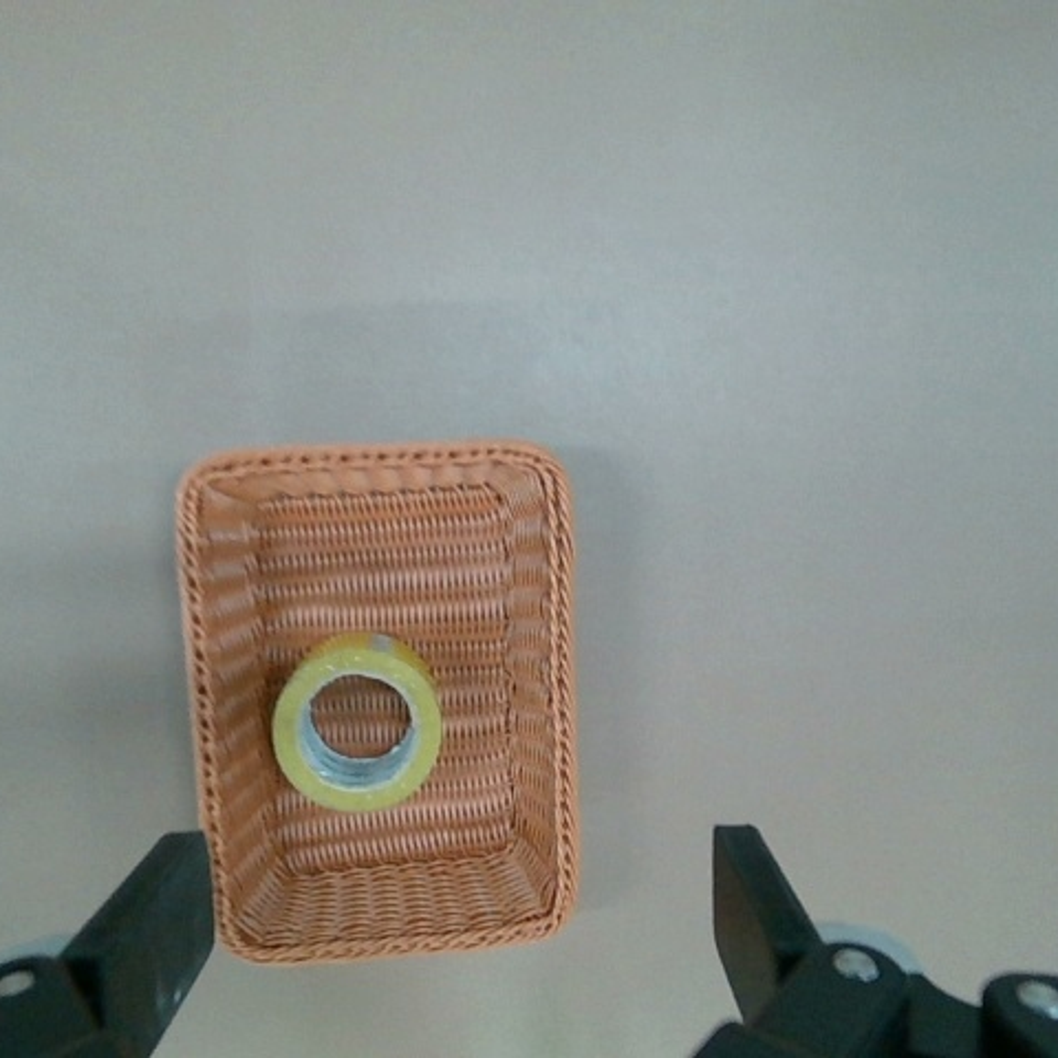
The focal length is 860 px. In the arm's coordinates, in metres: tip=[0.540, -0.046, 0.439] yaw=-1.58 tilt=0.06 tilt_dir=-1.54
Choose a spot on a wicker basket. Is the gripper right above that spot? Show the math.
Wicker basket: pixel (437, 545)
Going straight down, the gripper lands at: (460, 548)
Error right in the image: about -0.016 m
Error up in the image: about 0.002 m
Image right, in the arm's axes = (cos(yaw), sin(yaw)) = (cos(-1.58), sin(-1.58)) = (-0.009, -1.000)
Image up, in the arm's axes = (-sin(yaw), cos(yaw)) = (1.000, -0.009)
Move = error right * image right + error up * image up = -0.016 * (-0.009, -1.000) + 0.002 * (1.000, -0.009) = (0.002, 0.016) m
New position = tip + move = (0.540, -0.046) + (0.002, 0.016) = (0.542, -0.030) m
Distance to move = sqrt(0.002^2 + 0.016^2) = 0.016 m
Lined up (within 0.02 m)? 0.016 < 0.02, so yes
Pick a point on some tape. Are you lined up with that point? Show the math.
Tape: pixel (349, 783)
Going straight down, the gripper lands at: (460, 548)
Error right in the image: about -0.078 m
Error up in the image: about -0.154 m
Image right, in the arm's axes = (cos(yaw), sin(yaw)) = (cos(-1.58), sin(-1.58)) = (-0.009, -1.000)
Image up, in the arm's axes = (-sin(yaw), cos(yaw)) = (1.000, -0.009)
Move = error right * image right + error up * image up = -0.078 * (-0.009, -1.000) + (-0.154) * (1.000, -0.009) = (-0.153, 0.079) m
New position = tip + move = (0.540, -0.046) + (-0.153, 0.079) = (0.387, 0.033) m
Distance to move = sqrt((-0.153)^2 + 0.079^2) = 0.172 m
Lined up (within 0.02 m)? 0.172 >= 0.02, so no
